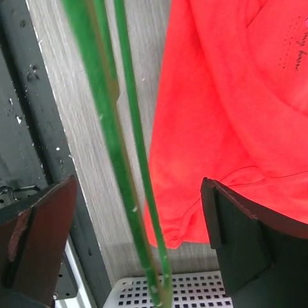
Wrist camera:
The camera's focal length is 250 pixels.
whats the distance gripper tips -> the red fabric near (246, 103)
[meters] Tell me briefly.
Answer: From the fingertips, the distance to the red fabric near (246, 103) comes to 0.185 meters.
